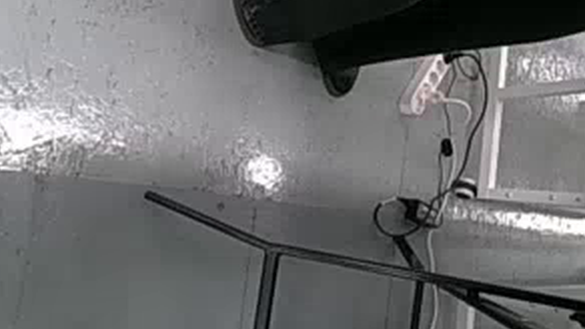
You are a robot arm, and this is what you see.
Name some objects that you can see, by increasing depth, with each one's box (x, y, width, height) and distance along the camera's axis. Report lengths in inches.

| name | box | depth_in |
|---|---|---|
| white power strip | [401, 56, 50, 60] | 40.9 |
| black power adapter | [399, 199, 36, 30] | 42.1 |

